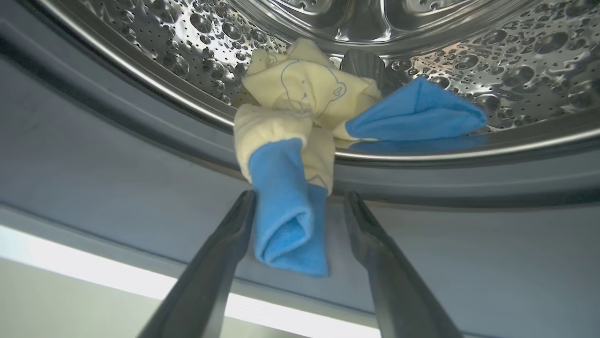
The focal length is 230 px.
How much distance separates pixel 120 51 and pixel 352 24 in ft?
1.026

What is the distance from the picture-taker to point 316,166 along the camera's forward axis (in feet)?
0.387

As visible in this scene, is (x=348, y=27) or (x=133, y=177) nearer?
(x=133, y=177)

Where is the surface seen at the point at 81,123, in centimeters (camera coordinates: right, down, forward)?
(-9.8, -1.7, 9.9)

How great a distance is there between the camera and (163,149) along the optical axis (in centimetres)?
11.8

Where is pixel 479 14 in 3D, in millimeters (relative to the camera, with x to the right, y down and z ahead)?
(230, -191, 285)

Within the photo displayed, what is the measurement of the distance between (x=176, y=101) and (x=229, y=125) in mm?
32

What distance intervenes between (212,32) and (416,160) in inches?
10.78

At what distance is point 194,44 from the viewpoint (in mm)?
254

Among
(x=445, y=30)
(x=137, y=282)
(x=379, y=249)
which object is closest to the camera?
(x=379, y=249)

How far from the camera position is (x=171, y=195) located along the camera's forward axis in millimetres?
108

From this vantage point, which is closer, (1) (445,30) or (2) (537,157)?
(2) (537,157)

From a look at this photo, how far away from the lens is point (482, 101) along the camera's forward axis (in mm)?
237

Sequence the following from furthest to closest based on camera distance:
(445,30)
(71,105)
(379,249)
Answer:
(445,30), (71,105), (379,249)

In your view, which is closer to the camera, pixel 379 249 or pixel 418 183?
pixel 379 249

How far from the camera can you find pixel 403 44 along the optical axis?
0.335 meters

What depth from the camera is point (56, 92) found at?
0.092m

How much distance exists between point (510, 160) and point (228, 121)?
15.3 cm

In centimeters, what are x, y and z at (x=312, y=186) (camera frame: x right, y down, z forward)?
(0.6, 1.2, 11.5)

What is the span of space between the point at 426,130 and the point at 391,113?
0.024m

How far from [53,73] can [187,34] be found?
193 millimetres

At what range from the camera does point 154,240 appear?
3.73 inches

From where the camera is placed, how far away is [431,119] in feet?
0.451
